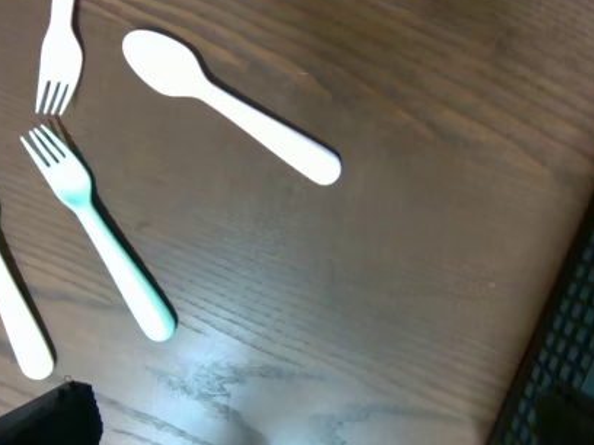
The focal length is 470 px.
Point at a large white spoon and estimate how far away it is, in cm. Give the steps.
Position in the image: (160, 58)
Endpoints: (126, 38), (336, 178)
Size in the image = sqrt((336 - 126)^2 + (178 - 38)^2) = 252 px
True size: about 16.4 cm
Depth = focal length * true size / size in the image = 470 * 16.4 / 252 = 30.6 cm
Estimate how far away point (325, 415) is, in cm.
33.6
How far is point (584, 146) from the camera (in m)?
0.321
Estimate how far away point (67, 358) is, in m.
0.329
